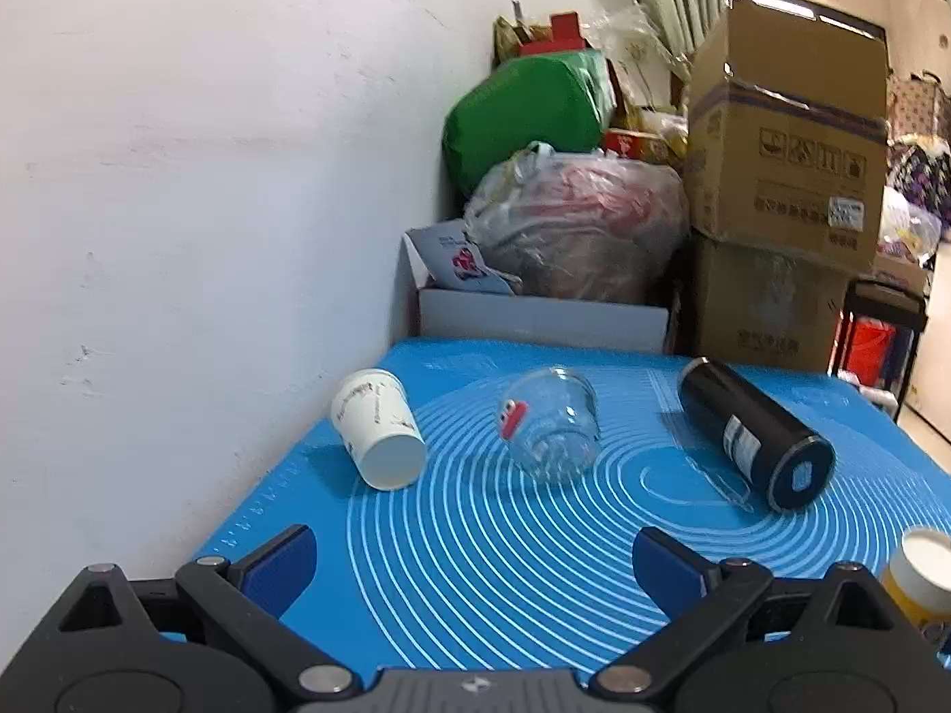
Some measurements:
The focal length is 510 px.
the white paper cup at pixel (371, 415) est. width (m) ... 0.06
the stuffed plastic bag at pixel (568, 225) z distance from camera (m) ... 0.72
the white label at pixel (844, 212) compared to the black cylinder, nearer ... black cylinder
